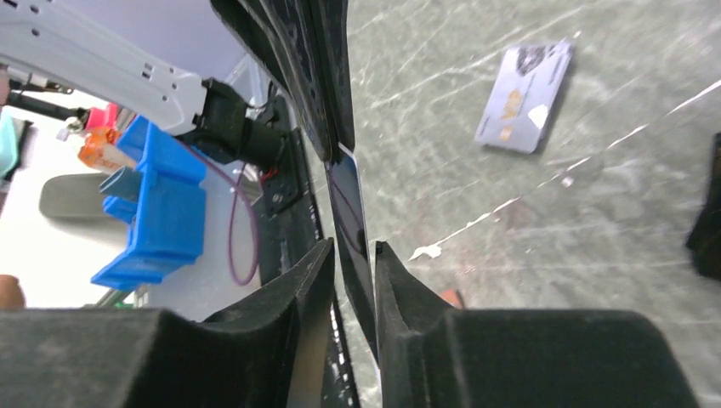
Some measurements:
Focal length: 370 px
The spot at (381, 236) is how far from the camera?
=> 389 mm.
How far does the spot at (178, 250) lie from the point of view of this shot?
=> 609 mm.
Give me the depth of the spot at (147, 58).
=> 382 mm.
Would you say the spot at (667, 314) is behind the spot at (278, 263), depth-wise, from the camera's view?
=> No.
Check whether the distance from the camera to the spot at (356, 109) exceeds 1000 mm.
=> No.
